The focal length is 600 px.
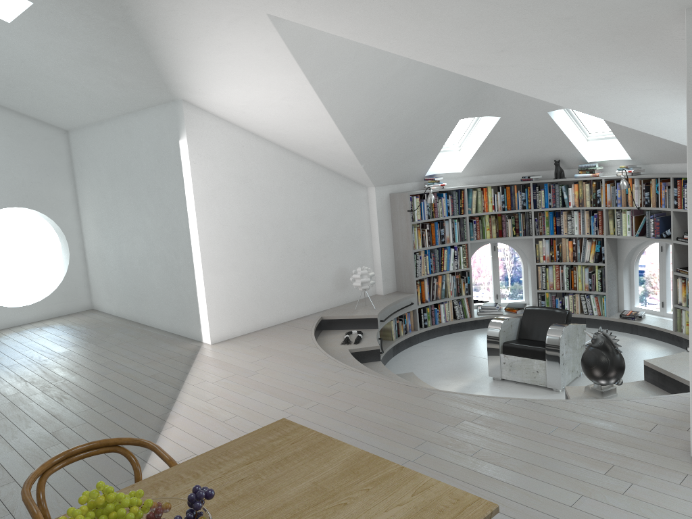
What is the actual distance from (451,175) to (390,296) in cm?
198

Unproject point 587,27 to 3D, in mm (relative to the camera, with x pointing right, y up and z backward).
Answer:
(1386, 1229, -3437)

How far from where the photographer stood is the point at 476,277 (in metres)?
24.9

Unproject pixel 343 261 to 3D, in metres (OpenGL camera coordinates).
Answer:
(-0.03, -0.26, -7.80)

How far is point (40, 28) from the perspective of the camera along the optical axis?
514cm

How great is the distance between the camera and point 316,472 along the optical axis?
2.00 meters

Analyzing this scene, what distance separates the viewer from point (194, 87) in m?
5.75

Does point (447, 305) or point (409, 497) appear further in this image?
point (447, 305)

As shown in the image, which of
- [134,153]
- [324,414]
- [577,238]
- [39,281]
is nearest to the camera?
[324,414]

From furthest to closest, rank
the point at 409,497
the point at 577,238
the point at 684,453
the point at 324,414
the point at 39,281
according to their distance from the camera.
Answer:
the point at 39,281, the point at 577,238, the point at 324,414, the point at 684,453, the point at 409,497

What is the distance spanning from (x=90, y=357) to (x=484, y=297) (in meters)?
20.7

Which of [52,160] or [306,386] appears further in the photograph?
[52,160]

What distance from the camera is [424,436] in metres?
3.92

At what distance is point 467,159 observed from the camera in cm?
832

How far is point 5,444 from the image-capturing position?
437cm

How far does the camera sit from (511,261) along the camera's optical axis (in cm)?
2537

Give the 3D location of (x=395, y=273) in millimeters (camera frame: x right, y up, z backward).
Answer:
(689, -442, -8312)

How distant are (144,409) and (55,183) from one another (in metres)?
4.95

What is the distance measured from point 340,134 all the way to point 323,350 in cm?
220

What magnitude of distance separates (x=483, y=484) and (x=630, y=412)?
1365mm

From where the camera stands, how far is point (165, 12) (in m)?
4.36

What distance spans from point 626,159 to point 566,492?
5.74 meters

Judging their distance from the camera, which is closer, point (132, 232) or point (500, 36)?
point (500, 36)
